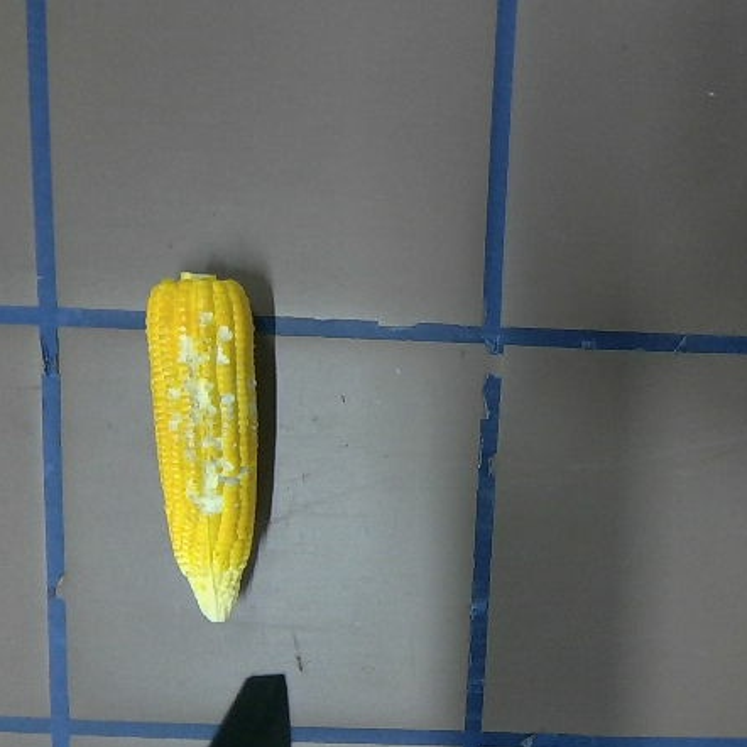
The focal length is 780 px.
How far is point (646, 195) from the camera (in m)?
0.417
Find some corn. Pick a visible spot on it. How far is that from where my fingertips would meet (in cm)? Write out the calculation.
Where the fingertips would meet: pixel (521, 689), depth ≈ 16.0 cm
Corn: pixel (198, 325), depth ≈ 37.6 cm
Forward = object depth - fingertip depth = 37.6 - 16.0 = 21.6 cm
Right of the fingertips ≈ -13.8 cm
Down from the fingertips ≈ -9.7 cm
Total distance = √(forward² + right² + down²) = √(21.6² + (-13.8)² + (-9.7)²) = 27.4 cm
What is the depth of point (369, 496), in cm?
44.0
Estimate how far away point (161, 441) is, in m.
0.393
